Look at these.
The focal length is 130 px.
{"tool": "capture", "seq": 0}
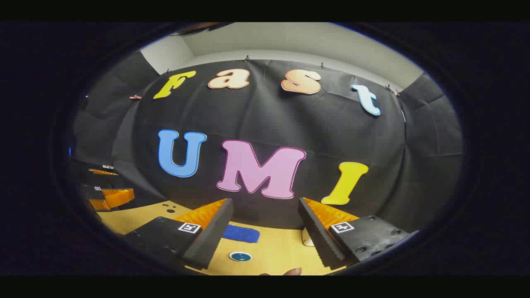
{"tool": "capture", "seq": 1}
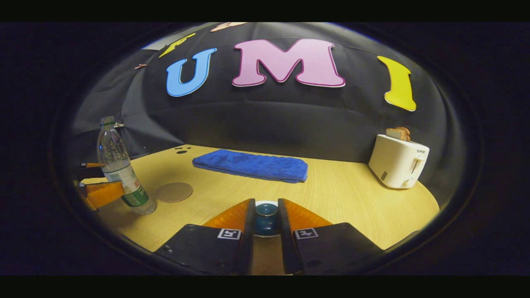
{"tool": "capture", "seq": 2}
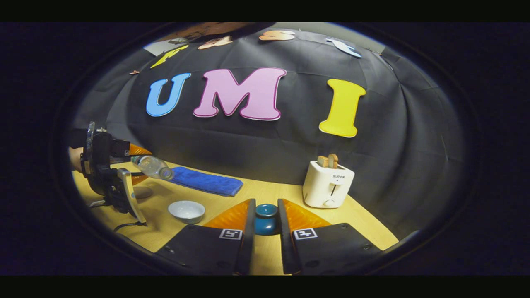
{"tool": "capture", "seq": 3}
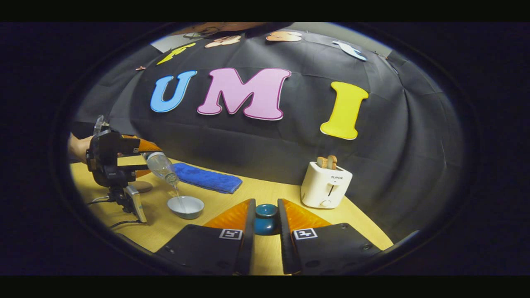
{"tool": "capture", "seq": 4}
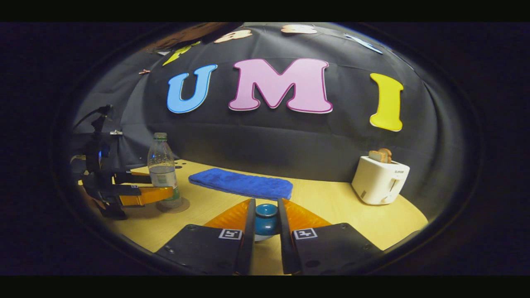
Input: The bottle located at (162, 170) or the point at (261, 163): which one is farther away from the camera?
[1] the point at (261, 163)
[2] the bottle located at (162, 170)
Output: 1
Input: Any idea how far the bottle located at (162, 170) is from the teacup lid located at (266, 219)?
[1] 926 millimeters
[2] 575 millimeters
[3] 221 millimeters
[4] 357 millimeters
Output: 3
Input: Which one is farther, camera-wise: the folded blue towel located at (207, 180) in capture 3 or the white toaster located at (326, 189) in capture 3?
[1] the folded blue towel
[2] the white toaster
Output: 1
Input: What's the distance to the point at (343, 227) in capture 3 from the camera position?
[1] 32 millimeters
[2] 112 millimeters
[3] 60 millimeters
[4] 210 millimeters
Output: 3
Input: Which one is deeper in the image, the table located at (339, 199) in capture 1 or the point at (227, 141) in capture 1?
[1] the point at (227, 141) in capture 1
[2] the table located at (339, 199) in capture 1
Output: 1
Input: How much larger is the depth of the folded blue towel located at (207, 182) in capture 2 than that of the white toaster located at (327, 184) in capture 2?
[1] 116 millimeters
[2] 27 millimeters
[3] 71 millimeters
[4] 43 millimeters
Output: 1
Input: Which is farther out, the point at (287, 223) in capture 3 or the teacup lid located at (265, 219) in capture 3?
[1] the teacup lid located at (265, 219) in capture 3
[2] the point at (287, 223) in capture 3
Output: 1
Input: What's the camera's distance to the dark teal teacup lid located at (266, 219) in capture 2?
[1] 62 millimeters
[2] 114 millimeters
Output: 2
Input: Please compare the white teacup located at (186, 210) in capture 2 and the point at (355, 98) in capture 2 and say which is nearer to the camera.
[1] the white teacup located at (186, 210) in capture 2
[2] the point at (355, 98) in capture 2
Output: 1
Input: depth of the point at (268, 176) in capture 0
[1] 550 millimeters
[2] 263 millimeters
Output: 1
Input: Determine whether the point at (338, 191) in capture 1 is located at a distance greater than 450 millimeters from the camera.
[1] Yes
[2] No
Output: 2
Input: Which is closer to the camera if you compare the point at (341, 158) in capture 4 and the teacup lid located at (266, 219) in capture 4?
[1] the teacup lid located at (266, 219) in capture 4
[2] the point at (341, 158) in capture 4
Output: 1
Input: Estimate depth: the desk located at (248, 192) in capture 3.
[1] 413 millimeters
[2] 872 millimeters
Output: 1
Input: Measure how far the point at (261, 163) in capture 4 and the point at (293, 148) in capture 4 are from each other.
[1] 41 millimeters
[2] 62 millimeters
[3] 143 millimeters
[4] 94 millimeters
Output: 3
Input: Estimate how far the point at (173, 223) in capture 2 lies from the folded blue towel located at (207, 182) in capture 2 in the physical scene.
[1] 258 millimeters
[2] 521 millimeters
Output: 1
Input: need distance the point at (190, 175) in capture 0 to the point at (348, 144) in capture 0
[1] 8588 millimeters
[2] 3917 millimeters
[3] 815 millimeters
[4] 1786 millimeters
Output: 3
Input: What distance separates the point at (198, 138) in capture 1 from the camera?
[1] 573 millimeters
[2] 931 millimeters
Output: 1
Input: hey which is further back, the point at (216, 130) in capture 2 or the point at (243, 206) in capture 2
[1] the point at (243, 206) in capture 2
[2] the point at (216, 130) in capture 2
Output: 2
